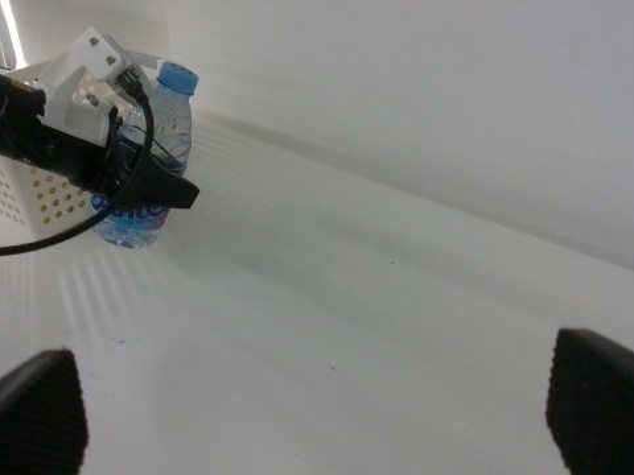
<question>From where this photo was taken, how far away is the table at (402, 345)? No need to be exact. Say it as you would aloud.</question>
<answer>Fifty-four centimetres</answer>
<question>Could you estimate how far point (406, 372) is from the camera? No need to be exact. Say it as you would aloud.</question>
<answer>Fifty-one centimetres</answer>
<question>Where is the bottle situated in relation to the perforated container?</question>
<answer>The bottle is next to the perforated container, on its right side.</answer>
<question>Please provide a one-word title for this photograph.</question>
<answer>Grasping</answer>
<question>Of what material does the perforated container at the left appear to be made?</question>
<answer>White plastic</answer>
